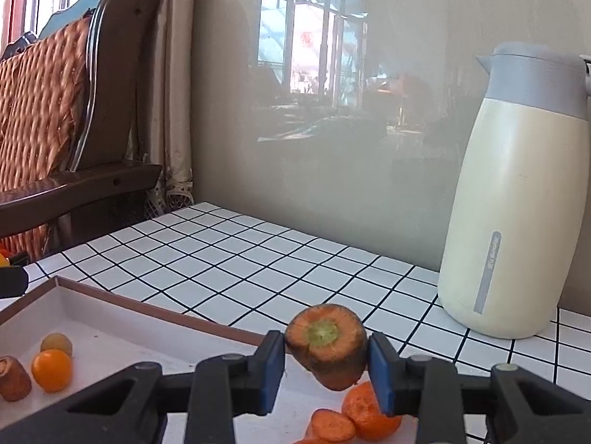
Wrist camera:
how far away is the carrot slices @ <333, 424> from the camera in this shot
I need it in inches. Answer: It's about 8.5 in away.
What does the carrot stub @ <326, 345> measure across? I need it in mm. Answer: My estimate is 33 mm.
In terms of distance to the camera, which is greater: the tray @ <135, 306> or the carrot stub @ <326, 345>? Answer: I think the tray.
